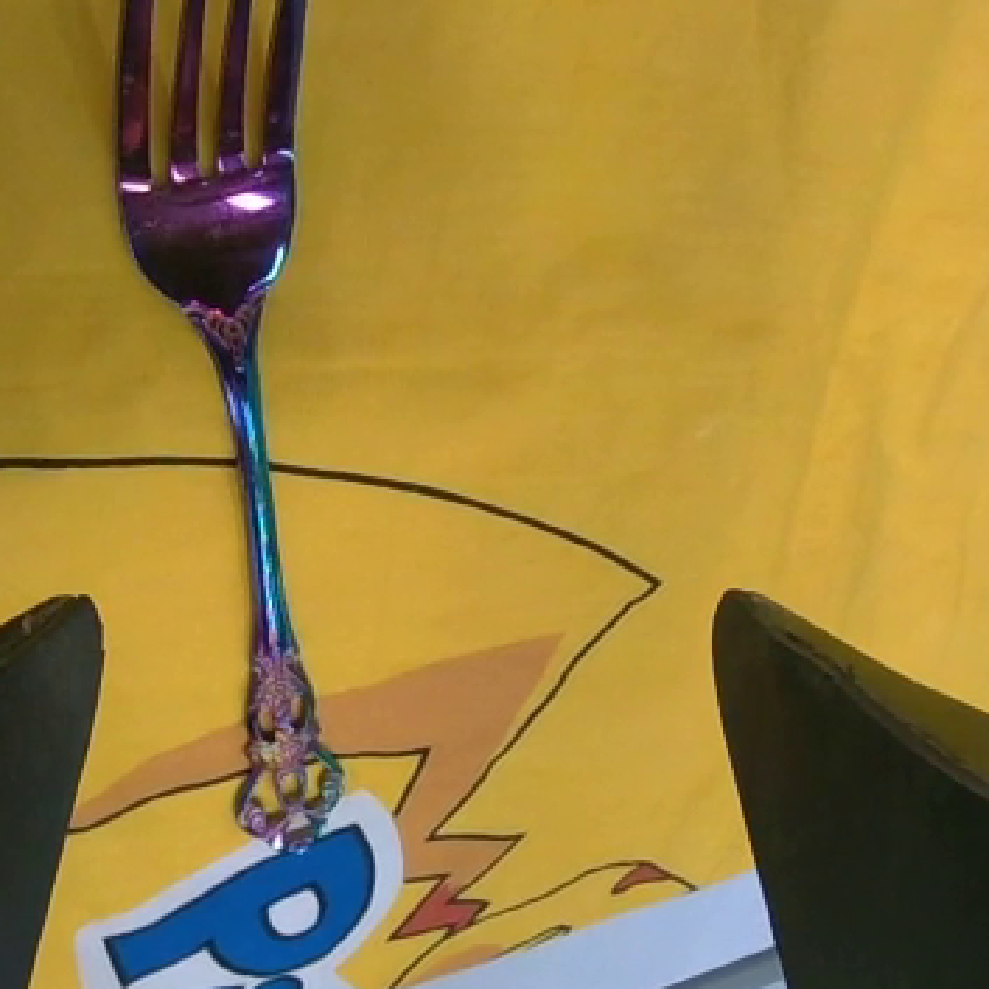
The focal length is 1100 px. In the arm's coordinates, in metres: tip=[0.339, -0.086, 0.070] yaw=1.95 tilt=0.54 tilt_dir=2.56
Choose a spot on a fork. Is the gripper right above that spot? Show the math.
Fork: at (242, 315)
Spot straight below the gripper: (273, 452)
Offset right in the picture ≈ -0.004 m
Offset up in the picture ≈ 0.026 m
Picture right, in the arm's axes = (cos(yaw), sin(yaw)) = (cos(1.95), sin(1.95)) = (-0.370, 0.929)
Picture up, in the arm's axes = (-sin(yaw), cos(yaw)) = (-0.929, -0.370)
Move = offset right × picture right + offset up × picture up = -0.004 × (-0.370, 0.929) + 0.026 × (-0.929, -0.370) = (-0.023, -0.013) m
Target = tip + move = (0.339, -0.086) + (-0.023, -0.013) = (0.316, -0.099) m
Distance to move = √((-0.023)² + (-0.013)²) = 0.026 m
Lined up (within 0.02 m)? 0.026 ≥ 0.02, so no
